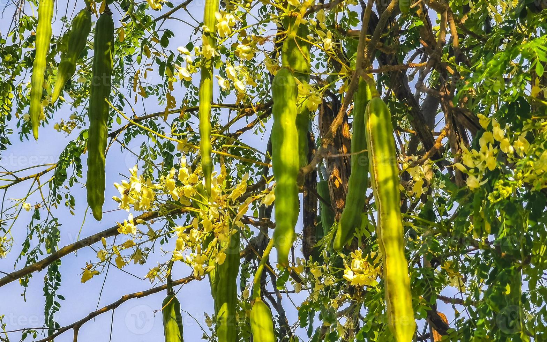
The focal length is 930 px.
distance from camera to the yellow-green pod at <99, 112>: 1307 mm
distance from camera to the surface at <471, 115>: 1437 mm
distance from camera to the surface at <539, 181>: 1166 mm
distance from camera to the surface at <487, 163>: 1203 mm
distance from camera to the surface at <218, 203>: 1332 mm
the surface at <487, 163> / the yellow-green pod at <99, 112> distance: 536 mm
